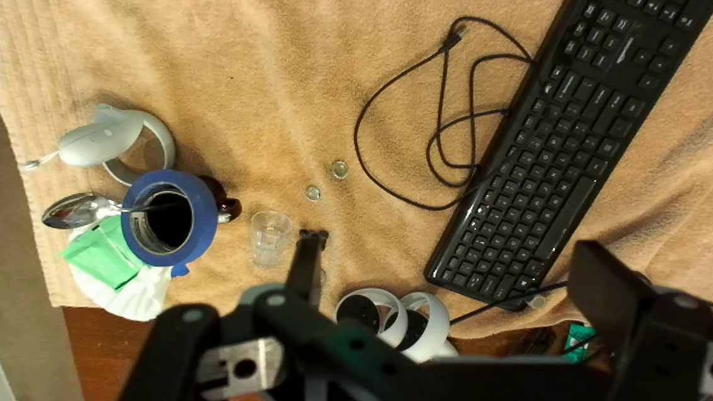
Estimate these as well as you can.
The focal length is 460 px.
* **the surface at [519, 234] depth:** 0.558 meters
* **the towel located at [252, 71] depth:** 0.541 meters
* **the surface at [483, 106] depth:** 0.529 meters
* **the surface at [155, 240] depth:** 0.523 meters
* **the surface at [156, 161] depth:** 0.588 meters
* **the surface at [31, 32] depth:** 0.549 meters
